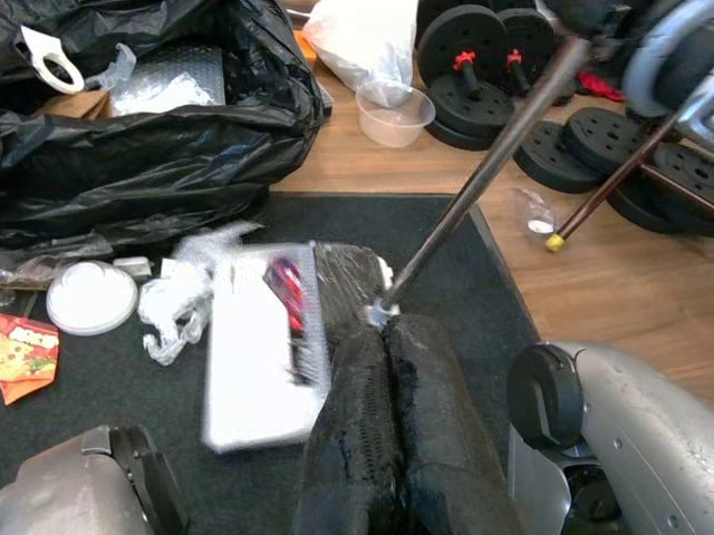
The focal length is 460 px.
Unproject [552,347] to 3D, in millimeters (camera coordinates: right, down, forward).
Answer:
(153, 67, 372)

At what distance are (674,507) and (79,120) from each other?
2.118 feet

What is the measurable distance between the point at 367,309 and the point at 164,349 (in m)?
0.25

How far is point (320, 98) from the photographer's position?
0.64 m

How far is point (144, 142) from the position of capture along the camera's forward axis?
544 millimetres

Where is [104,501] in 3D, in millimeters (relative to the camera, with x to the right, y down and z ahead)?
(-129, 115, 218)

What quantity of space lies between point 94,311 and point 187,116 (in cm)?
26.2

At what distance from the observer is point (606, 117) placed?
1.06m

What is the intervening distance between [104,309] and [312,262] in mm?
262

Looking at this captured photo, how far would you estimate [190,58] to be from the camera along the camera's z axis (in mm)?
688

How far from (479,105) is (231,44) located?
53.3cm

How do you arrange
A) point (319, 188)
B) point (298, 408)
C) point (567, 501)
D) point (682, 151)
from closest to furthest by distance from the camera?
point (567, 501) < point (298, 408) < point (319, 188) < point (682, 151)

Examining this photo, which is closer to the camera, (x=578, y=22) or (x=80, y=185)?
(x=578, y=22)

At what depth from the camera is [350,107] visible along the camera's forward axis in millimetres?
977

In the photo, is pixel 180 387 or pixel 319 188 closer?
pixel 180 387

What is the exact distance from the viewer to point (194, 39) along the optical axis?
68.6 centimetres

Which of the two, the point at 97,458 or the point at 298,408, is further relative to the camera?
the point at 298,408

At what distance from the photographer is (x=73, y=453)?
0.791 ft

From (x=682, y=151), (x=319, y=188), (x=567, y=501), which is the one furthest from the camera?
(x=682, y=151)

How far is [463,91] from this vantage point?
98.1 cm

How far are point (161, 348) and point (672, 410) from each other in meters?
0.52

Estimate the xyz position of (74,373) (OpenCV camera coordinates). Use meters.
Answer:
(-0.342, 0.126, 0.519)

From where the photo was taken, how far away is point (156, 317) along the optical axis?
1.784 feet
